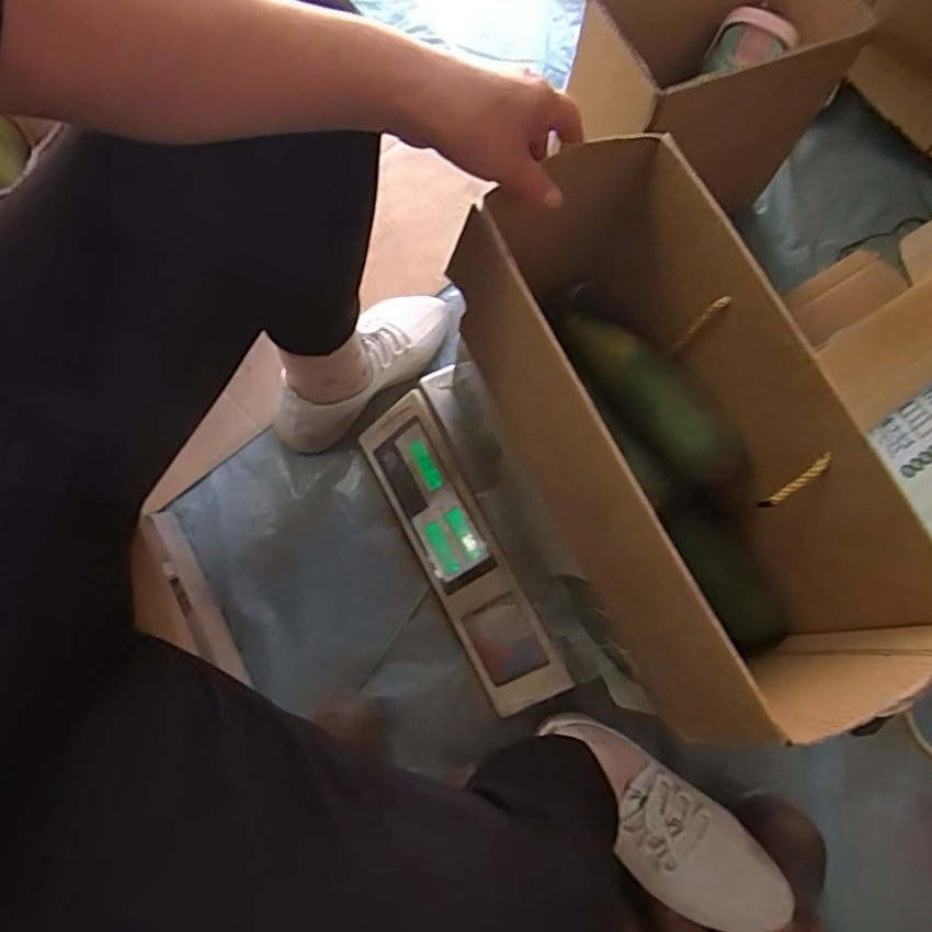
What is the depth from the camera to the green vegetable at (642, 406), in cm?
51.1
